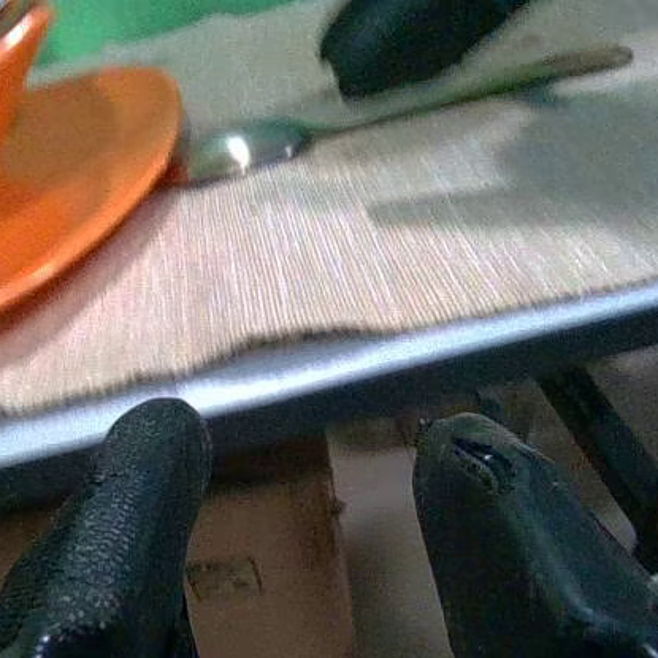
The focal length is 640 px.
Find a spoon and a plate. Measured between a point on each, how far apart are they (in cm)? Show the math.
Spoon: pixel (230, 151), depth ≈ 25.5 cm
Plate: pixel (89, 143), depth ≈ 27.8 cm
Gap across the image ≈ 6.4 cm
Depth gap = 27.8 − 25.5 = 2.3 cm
Straight-line distance = √(gap across the image² + depth gap²) = √(6.4² + 2.3²) = 6.8 cm
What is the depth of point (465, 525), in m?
0.081
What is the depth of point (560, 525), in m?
0.065
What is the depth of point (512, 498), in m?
0.070
